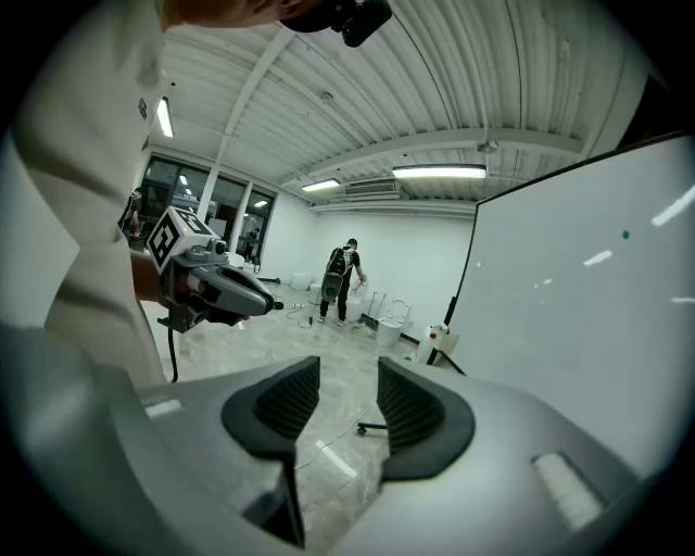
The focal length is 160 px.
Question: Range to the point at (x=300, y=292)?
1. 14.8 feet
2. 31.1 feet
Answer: 1

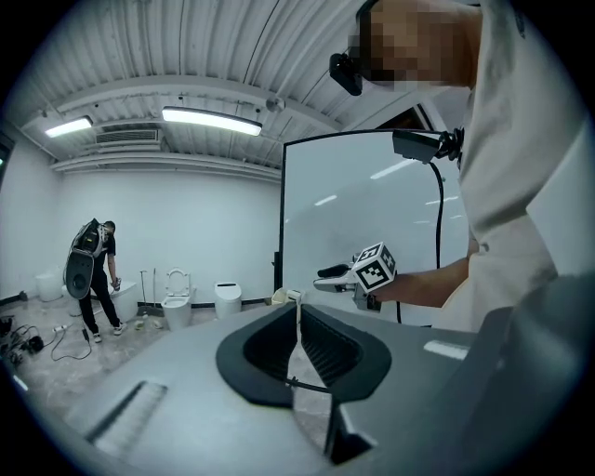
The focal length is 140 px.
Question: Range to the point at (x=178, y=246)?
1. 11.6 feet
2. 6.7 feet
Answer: 2

